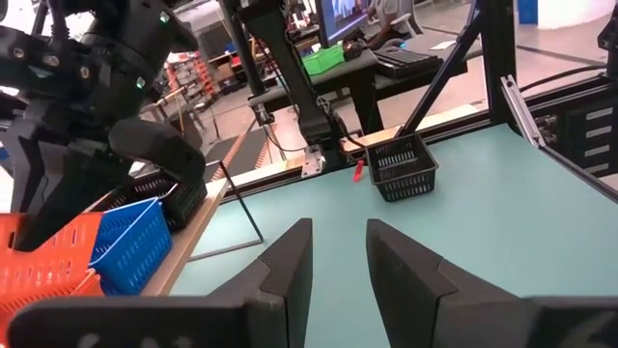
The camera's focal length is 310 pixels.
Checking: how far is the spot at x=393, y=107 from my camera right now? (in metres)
Close to 1.008 m.
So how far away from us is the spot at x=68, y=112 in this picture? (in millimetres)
216 mm, roughly.
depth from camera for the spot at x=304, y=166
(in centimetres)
The spot at x=304, y=166 sits about 75.8 cm away.
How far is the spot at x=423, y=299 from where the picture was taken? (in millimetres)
Around 64 mm.
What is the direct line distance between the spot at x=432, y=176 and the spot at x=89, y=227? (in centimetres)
The distance is about 47.6 cm.
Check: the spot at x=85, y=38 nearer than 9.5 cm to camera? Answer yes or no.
No
